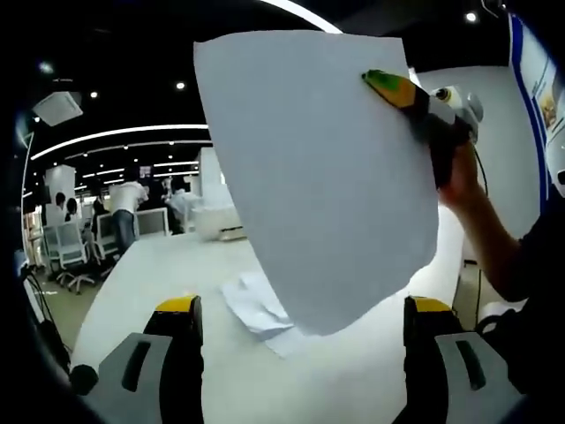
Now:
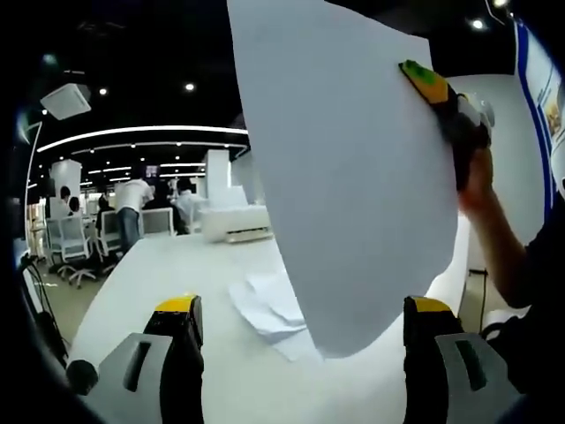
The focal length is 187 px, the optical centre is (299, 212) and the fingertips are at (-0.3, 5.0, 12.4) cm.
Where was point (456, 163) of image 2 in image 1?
[434, 162]
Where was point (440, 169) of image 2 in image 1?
[415, 168]
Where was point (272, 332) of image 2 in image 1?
[264, 330]
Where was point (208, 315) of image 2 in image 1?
[207, 315]
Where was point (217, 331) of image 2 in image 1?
[212, 329]
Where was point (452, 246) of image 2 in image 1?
[434, 241]
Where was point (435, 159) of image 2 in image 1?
[409, 160]
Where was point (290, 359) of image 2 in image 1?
[281, 356]
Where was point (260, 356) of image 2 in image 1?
[253, 353]
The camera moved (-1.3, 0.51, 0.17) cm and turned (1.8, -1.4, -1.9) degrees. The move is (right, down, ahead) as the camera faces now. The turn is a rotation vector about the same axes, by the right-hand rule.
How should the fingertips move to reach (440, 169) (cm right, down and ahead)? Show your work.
Match in image 1: (415, 168)
Lens distortion: significant, but it mostly cancels in the depth
Without the rotation = (415, 168) rotated by (-1.8, 1.4, 1.9) degrees = (422, 177)
Shift in x = 422 - 440 = -18 px
Pixels from centre = 422 - 299 = 123 px
Depth = (focal length × move right - pixels from centre × move ahead) / shift = (187 × (-1.3) - 123 × 0.17) / (-18) = (-243.1 - 20.91) / (-18) = -264.01 / (-18) = 14.7 cm
Right of the camera ≈ 14.3 cm
Down from the camera ≈ -4.4 cm
From the fingertips = (right, down, depth) - fingertips = (14.3, -4.4, 14.7) - (-0.3, 5.0, 12.4) = (14.6, -9.4, 2.3) cm
Is that point where the fingertips would close? no
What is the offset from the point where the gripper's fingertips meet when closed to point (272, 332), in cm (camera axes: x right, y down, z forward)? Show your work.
Match in image 1: (264, 330)
Lens distortion: too large to triangulate
Estimated depth ≈ 22.4 cm
Right of the camera ≈ -3.9 cm
Down from the camera ≈ 17.2 cm
From the fingertips = (right, down, depth) - fingertips = (-3.9, 17.2, 22.4) - (-0.3, 5.0, 12.4) = (-3.6, 12.2, 10.0) cm
Is that point where the fingertips would close? no
